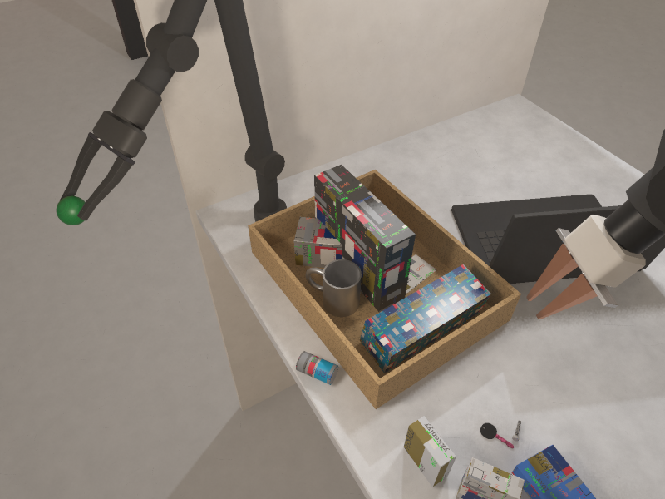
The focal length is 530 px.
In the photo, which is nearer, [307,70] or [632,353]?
[632,353]

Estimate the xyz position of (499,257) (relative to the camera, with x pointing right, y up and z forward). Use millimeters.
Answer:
(288, -14, 913)

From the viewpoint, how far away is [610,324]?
3.067 ft

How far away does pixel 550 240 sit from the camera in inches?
35.03

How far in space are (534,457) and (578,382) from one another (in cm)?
17.7

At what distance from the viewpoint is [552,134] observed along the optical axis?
1329 mm

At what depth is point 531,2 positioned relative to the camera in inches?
49.43

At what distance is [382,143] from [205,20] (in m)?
0.548

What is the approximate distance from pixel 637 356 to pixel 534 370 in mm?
182

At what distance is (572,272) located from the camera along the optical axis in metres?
0.987

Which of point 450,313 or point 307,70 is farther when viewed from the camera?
point 307,70

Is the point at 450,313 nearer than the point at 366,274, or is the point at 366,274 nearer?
the point at 450,313

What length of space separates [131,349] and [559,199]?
1.552 metres

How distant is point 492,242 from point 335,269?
0.336 meters

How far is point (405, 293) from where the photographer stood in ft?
3.143

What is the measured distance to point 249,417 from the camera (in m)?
1.783

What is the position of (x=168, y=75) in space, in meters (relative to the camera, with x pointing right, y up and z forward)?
(-0.237, 0.252, 0.767)

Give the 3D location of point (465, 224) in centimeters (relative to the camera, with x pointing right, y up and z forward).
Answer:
(27.4, 5.2, 109.0)

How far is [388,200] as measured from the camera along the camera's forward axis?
1.102 m

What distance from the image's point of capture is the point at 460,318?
2.910 ft

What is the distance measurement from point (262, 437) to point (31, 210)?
159.4cm

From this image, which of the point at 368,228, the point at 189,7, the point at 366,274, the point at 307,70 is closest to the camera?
the point at 189,7

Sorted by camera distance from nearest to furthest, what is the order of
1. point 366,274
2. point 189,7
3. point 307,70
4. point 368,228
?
point 189,7 < point 368,228 < point 366,274 < point 307,70
